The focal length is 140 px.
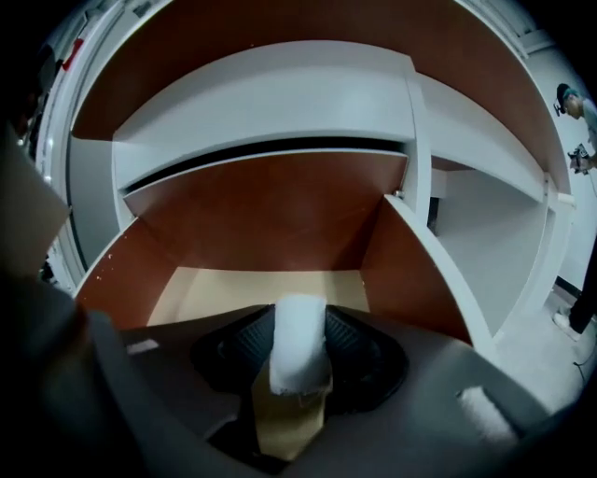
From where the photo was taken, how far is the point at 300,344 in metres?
0.088
